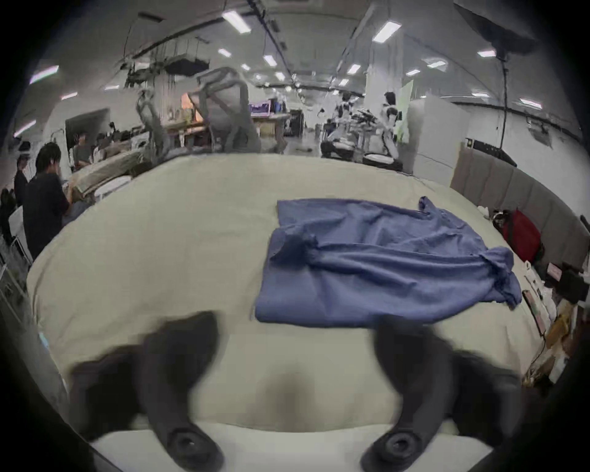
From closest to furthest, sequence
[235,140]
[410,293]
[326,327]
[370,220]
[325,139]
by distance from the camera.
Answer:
1. [326,327]
2. [410,293]
3. [370,220]
4. [235,140]
5. [325,139]

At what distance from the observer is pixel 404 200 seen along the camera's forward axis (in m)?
0.528

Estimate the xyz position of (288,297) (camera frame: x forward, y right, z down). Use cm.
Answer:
(19.5, -0.8, 7.1)

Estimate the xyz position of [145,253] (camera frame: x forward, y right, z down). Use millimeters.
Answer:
(232, -262, 30)

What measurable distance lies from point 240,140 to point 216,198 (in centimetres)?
83.1

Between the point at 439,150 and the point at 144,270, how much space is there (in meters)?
3.825

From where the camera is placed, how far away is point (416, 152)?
7.846ft

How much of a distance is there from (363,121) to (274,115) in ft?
8.272

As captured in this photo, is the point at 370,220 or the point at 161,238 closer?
the point at 161,238

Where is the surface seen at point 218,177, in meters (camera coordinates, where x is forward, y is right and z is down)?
(0.562, -0.274, -0.209)

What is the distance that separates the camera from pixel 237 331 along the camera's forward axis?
0.162m

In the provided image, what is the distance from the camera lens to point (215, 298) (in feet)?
0.624

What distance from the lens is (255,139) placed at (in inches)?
40.77

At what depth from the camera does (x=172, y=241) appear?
0.874 feet

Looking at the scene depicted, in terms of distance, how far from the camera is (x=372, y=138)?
3.117 m

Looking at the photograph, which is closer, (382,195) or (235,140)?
(382,195)

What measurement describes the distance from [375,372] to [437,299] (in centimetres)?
15.6

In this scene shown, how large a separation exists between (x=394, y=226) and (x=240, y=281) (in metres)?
0.332

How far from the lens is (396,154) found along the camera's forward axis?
8.344ft

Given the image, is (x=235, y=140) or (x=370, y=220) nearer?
(x=370, y=220)

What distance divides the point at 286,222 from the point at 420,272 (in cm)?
25.9

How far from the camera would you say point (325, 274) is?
230mm

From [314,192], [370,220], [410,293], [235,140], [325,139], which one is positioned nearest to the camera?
[410,293]
